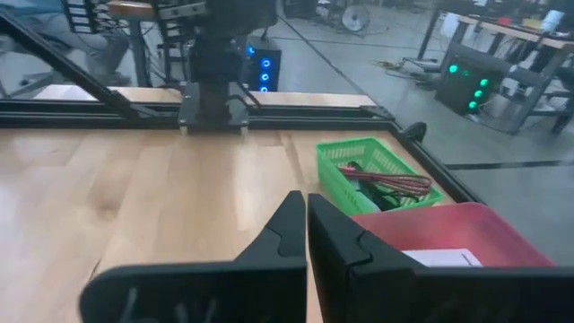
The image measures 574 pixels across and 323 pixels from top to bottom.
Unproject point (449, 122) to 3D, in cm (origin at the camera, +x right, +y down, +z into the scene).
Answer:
(162.7, -37.4, 288.3)

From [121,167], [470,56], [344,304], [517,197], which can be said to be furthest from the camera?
[470,56]

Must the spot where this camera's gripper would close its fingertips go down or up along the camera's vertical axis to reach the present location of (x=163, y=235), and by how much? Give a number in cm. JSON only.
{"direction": "down", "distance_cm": 6.8}

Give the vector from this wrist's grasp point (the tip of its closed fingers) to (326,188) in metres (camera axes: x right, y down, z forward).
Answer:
(0.049, 0.024, 0.326)

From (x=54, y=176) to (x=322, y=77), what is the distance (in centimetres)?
304.8

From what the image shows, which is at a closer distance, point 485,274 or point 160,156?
point 485,274

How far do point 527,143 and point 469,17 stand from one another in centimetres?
158.8

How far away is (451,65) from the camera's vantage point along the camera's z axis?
3208 mm

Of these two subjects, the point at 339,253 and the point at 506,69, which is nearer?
the point at 339,253

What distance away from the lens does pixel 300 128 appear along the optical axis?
0.581m

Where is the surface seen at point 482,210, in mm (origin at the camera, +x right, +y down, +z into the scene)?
(226, 57, 332)

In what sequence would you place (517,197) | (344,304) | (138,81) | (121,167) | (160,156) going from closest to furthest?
(344,304)
(121,167)
(160,156)
(138,81)
(517,197)

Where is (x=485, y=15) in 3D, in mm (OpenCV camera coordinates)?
(2207, -1594, 3197)

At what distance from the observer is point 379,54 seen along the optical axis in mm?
4126

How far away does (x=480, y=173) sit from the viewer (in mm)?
2161

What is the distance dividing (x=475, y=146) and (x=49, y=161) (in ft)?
9.512

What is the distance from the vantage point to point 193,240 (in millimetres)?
333

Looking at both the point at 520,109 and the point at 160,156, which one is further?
the point at 520,109

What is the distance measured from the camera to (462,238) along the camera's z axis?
1.112 ft

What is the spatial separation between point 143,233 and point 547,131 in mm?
3814

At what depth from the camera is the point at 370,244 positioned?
0.067 m

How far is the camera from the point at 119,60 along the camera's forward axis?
168.2cm

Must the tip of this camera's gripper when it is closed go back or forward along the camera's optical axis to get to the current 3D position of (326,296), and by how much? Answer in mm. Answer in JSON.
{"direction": "back", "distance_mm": 31}

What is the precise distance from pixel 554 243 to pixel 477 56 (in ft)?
7.181

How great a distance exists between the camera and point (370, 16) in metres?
4.503

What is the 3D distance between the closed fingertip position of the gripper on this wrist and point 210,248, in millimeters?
251

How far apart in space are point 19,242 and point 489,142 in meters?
3.139
